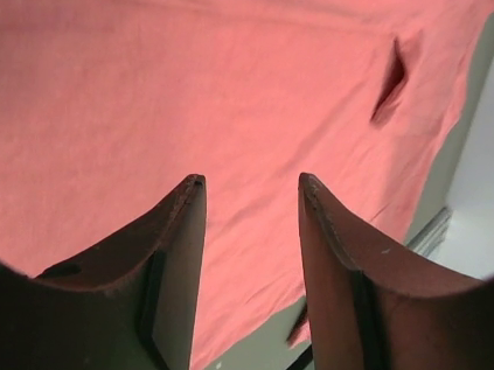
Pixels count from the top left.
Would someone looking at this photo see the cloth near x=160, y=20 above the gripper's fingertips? Yes.
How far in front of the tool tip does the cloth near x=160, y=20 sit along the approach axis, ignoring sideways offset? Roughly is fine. 8 centimeters.
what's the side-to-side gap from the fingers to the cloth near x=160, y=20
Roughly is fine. Left by 4 centimeters.
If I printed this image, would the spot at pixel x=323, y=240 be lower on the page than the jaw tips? Yes.
